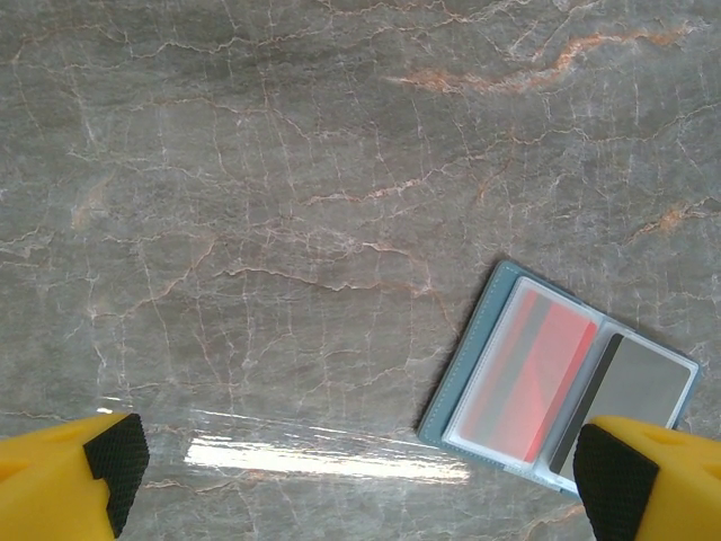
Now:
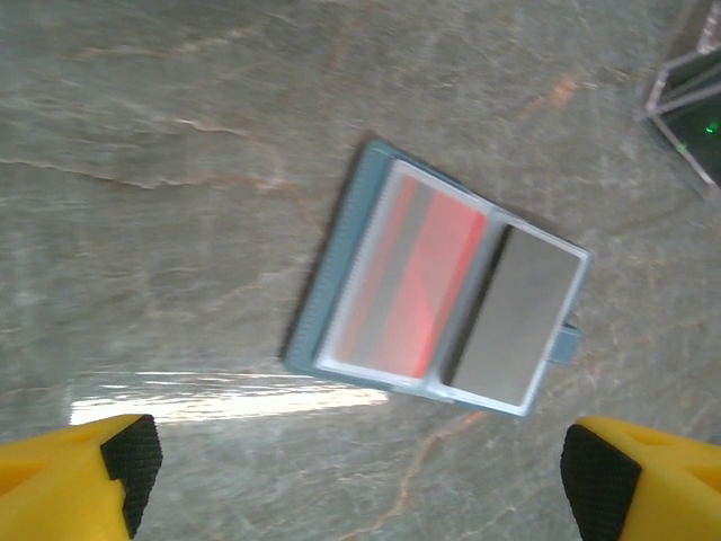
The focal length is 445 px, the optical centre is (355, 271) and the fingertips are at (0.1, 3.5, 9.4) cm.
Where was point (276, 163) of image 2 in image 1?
[427, 275]
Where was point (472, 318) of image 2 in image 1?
[581, 414]
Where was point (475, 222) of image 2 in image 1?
[587, 329]
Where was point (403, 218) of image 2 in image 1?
[524, 323]
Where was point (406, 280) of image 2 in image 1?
[523, 374]
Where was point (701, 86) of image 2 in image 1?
out of view
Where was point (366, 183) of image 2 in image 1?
[496, 293]
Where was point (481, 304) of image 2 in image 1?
[591, 402]
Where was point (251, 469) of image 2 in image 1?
[380, 521]
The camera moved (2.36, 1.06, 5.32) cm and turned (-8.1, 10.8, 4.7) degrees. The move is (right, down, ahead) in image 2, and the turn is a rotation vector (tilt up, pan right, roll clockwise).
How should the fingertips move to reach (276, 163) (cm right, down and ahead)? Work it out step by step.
Same point in image 1: (427, 275)
Lens distortion: small
With the camera's turn undone = (427, 275) rotated by (8.1, -10.8, -4.7) degrees = (340, 209)
Disparity in x = 340 - 276 = 64 px
Pixels from centre = 340 - 355 = -15 px
Depth = (focal length * move right - pixels from centre * move ahead) / disparity = (445 * 2.36 - (-15) * 5.32) / 64 = (1050.2 - (-79.8)) / 64 = 1130 / 64 = 17.7 cm
Right of the camera = (x - centre x) * depth / focal length = (276 - 355) * 17.7 / 445 = -3.1 cm
Down from the camera = (y - centre y) * depth / focal length = (163 - 271) * 17.7 / 445 = -4.3 cm
Offset = (right, down, depth) - fingertips = (-3.1, -4.3, 17.7) - (0.1, 3.5, 9.4) = (-3.2, -7.8, 8.3) cm
Between the fingers? no
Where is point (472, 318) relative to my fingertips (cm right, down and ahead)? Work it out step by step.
Same point in image 1: (581, 414)
Lens distortion: small, but there's too little parallax to triangulate reliably
Depth ~ 22.0 cm
Right of the camera = (x - centre x) * depth / focal length = (472 - 355) * 22.0 / 445 = 5.8 cm
Down from the camera = (y - centre y) * depth / focal length = (318 - 271) * 22.0 / 445 = 2.3 cm
Offset = (right, down, depth) - fingertips = (5.8, 2.3, 22.0) - (0.1, 3.5, 9.4) = (5.7, -1.2, 12.6) cm
Between the fingers? no
